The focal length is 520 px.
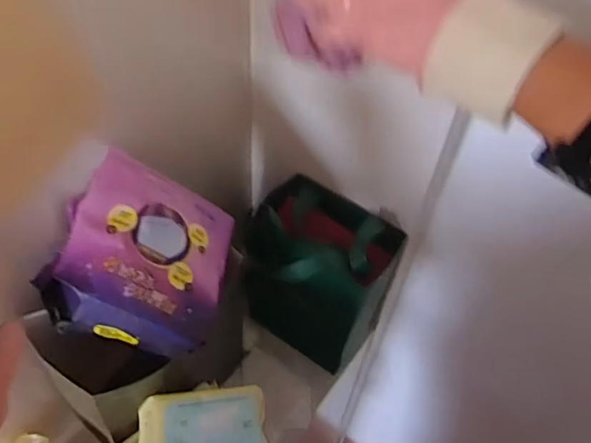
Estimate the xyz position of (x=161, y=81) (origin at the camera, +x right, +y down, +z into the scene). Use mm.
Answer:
(-135, -140, 525)

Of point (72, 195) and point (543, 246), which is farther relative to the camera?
point (543, 246)

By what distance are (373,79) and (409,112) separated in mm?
48

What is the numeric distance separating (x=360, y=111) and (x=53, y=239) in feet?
1.094

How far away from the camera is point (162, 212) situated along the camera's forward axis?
487 millimetres

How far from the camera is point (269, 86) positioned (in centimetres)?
62.4

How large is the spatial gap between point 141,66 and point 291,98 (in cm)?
17.6

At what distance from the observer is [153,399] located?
50.2cm

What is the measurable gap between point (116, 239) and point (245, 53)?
0.894 feet

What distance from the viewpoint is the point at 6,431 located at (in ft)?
2.086

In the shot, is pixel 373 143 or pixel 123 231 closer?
pixel 123 231

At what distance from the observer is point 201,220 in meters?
0.522

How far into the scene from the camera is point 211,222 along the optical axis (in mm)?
532

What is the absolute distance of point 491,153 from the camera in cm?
62.9

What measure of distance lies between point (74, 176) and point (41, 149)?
0.039m

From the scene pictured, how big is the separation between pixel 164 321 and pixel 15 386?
312 mm

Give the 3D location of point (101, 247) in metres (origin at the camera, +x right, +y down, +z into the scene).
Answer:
(-0.168, 0.023, 0.452)

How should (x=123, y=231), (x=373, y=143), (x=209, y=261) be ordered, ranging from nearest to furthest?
(x=123, y=231) → (x=209, y=261) → (x=373, y=143)

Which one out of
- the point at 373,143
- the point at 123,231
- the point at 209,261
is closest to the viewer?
the point at 123,231

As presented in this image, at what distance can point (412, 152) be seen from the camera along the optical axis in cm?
54.8

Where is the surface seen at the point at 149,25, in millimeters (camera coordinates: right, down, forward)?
(-141, -189, 503)

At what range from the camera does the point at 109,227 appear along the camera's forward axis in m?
0.459

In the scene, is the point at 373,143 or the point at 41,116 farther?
the point at 373,143
